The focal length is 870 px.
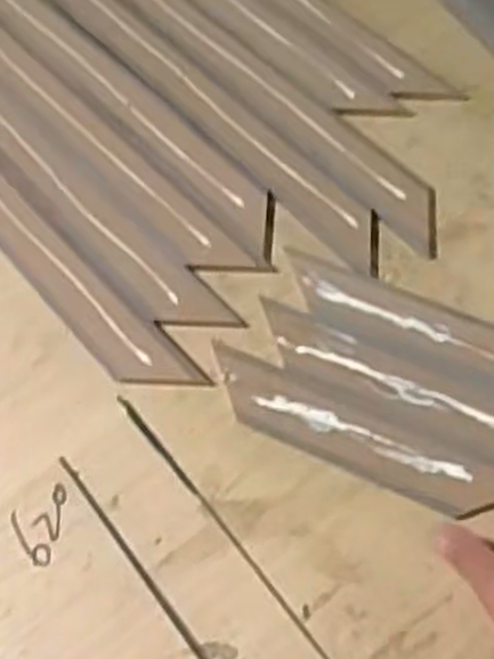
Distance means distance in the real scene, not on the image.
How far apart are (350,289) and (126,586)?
242mm

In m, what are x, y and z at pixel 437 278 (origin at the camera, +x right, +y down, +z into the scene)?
(0.133, -0.036, 0.607)

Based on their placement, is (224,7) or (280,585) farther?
(224,7)

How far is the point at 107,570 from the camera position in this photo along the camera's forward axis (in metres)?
0.527

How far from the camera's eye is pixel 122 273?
62.0 centimetres

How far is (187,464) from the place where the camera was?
553 mm

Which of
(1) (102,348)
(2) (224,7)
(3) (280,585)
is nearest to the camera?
(3) (280,585)

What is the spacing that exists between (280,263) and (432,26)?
10.70 inches

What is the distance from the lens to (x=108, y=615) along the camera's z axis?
51.3cm

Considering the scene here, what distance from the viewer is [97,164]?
2.200 ft

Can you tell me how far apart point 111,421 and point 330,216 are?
0.216 m

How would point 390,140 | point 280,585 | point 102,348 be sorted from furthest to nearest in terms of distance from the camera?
point 390,140
point 102,348
point 280,585

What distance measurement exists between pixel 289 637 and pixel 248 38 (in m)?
0.483

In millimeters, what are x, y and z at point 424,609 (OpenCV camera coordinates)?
(100, 157, 501)

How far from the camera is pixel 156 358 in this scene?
586 mm

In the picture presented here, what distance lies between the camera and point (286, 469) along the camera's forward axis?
543mm

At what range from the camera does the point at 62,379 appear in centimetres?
59.0

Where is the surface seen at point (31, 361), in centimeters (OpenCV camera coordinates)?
(-14.6, 2.2, 59.9)

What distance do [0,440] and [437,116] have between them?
40.7cm

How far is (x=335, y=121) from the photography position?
683 mm

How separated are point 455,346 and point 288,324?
0.368 ft

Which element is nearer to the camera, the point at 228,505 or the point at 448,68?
the point at 228,505

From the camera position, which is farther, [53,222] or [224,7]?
[224,7]
